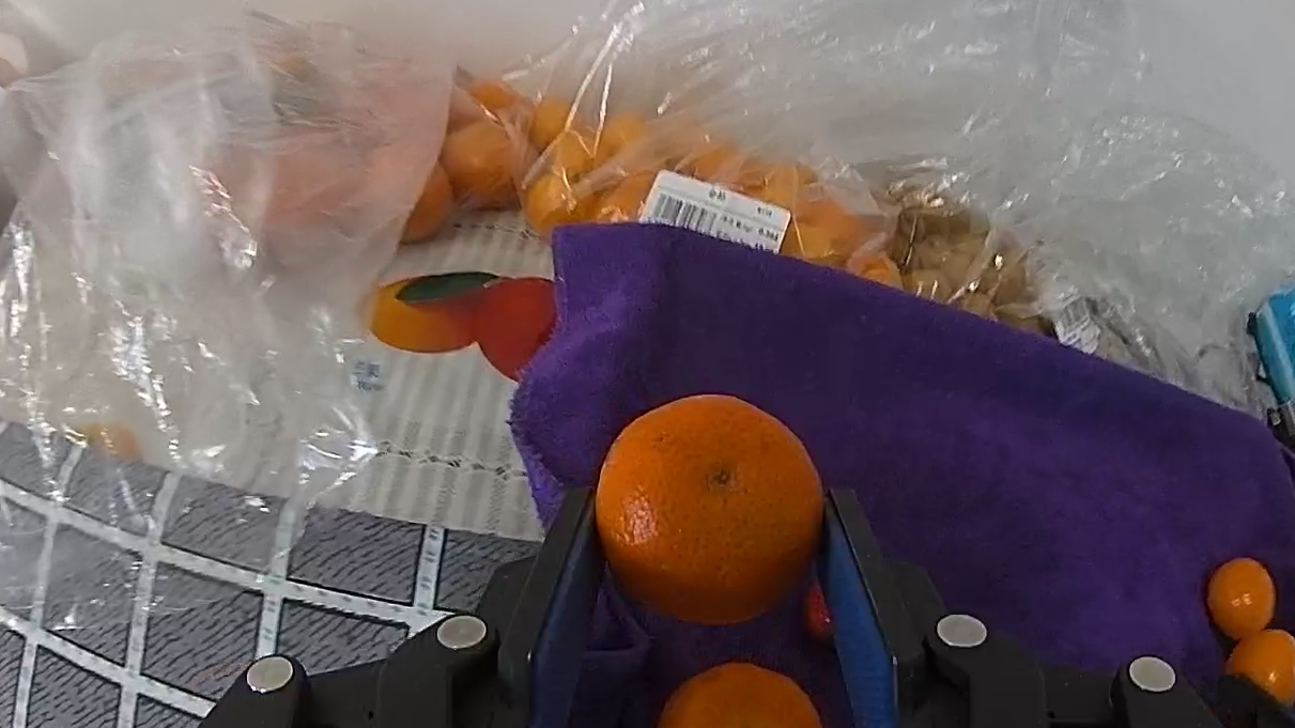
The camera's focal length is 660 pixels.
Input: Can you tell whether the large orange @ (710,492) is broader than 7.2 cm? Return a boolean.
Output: false
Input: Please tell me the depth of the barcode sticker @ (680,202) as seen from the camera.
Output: Roughly 25.4 cm from the viewpoint.
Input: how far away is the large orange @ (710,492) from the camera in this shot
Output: It's roughly 10.0 cm from the lens.
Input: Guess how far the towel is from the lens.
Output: Maybe 22.9 cm.
